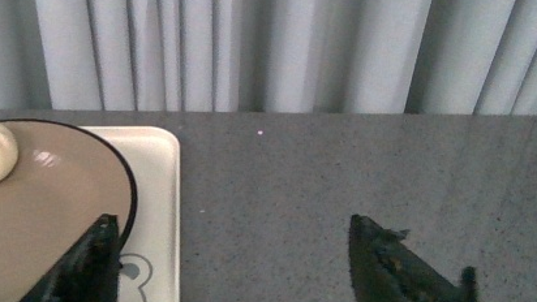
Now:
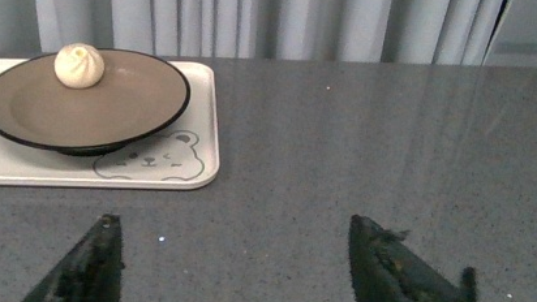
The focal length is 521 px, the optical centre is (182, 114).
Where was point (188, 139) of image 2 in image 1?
[136, 273]
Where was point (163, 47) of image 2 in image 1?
[114, 102]
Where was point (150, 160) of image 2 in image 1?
out of view
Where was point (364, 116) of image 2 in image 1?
[393, 214]
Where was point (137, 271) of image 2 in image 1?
out of view
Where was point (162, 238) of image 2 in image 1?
out of view
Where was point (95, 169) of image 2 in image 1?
out of view
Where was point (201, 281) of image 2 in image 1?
out of view
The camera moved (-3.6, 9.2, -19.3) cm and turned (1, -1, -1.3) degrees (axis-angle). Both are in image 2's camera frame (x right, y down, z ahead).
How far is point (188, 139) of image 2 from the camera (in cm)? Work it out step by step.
Same point in image 1: (136, 273)
Lens distortion: small
Without the rotation = (136, 273) rotated by (-1, 1, 1.3) degrees = (141, 282)
Parallax in y = 282 − 139 = 143 px
Pixels from centre = 282 − 114 = 168 px
Depth = (focal length × move down − pixels from centre × move ahead) ÷ parallax = (521 × 9.2 − 168 × (-19.3)) ÷ 143 = (4793.2 − (-3242.4)) ÷ 143 = 8035.6 ÷ 143 = 56.2 cm
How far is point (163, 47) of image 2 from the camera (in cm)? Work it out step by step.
Same point in image 1: (114, 102)
Lens distortion: small
Without the rotation = (114, 102) rotated by (-1, 1, 1.3) degrees = (123, 110)
Parallax in y = 110 − 47 = 63 px
Pixels from centre = 110 − 114 = -4 px
Depth = (focal length × move down − pixels from centre × move ahead) ÷ parallax = (521 × 9.2 − (-4) × (-19.3)) ÷ 63 = (4793.2 − 77.2) ÷ 63 = 4716 ÷ 63 = 74.9 cm
